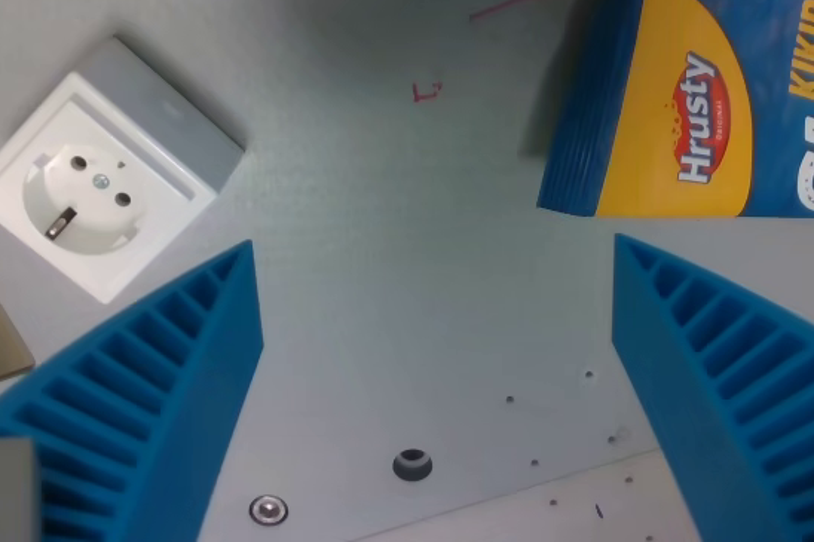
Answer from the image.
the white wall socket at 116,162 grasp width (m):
0.07
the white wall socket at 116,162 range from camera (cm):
31
